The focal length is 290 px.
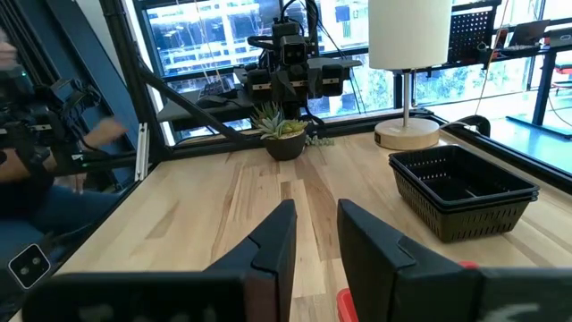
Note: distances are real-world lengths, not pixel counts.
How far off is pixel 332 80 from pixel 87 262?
0.52 meters

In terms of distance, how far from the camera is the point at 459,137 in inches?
25.75

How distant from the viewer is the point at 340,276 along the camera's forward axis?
1.066 ft

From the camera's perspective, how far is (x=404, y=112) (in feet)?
2.21

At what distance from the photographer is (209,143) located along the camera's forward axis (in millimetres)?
793

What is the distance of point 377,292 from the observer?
0.07 metres

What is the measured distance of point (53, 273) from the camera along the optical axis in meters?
0.42

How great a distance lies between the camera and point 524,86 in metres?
3.27

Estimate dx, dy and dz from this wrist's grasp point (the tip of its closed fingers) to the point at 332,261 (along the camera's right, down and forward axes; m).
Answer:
(0.041, 0.101, 0.239)

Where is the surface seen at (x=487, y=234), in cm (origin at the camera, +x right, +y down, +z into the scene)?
(24.2, 8.9, 35.1)

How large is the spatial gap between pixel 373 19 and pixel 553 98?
3.39 metres

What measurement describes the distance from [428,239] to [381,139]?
334 millimetres

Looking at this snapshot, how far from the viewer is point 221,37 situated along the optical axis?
3312mm

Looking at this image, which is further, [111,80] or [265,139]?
[111,80]

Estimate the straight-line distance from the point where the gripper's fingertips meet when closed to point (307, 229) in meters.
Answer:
0.31

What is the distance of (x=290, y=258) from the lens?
0.08 metres

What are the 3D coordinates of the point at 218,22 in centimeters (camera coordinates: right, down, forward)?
(-80.4, -157.7, 325.8)

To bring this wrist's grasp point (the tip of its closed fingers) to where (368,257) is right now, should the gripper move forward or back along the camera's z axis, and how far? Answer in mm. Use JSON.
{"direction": "back", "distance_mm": 35}

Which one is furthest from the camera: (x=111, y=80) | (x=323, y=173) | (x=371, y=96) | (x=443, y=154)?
(x=371, y=96)

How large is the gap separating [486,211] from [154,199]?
0.54 m

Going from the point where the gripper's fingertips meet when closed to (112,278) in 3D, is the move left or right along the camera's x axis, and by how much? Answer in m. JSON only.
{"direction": "left", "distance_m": 0.032}

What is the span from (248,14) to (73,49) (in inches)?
70.53

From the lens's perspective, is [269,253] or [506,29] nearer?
[269,253]

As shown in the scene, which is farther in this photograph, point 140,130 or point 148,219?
point 140,130

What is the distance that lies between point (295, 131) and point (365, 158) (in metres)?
0.16

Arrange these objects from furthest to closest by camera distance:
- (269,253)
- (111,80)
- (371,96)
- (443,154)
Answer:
(371,96) → (111,80) → (443,154) → (269,253)

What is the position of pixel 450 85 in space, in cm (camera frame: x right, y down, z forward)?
(185.7, -88.6, 331.4)
